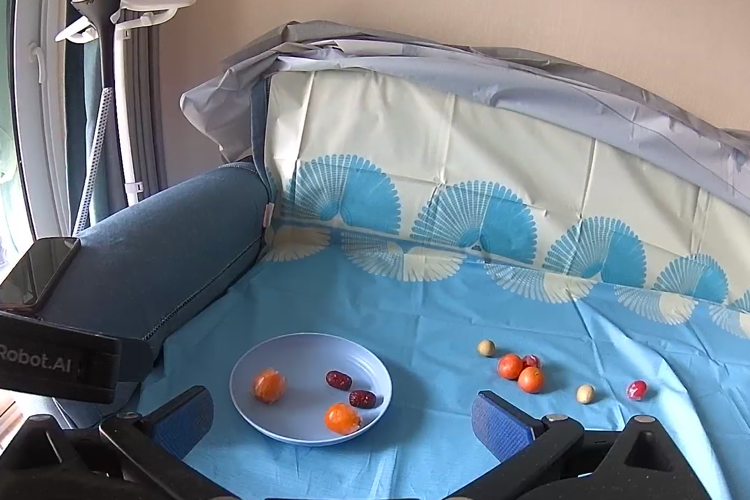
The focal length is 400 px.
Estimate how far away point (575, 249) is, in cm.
75.5
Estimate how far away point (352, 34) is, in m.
0.750
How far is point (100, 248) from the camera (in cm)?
46.4
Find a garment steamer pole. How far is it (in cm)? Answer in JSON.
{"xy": [105, 85], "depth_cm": 69.9}
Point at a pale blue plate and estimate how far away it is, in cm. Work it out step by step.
Pixel: (267, 354)
Opposite edges: (229, 389), (392, 389)
Size in the image = 392 - 229 = 163 px
Actual size ≈ 19.7 cm
Distance = focal length · actual size / size in the image = 400 · 19.7 / 163 = 48.3 cm
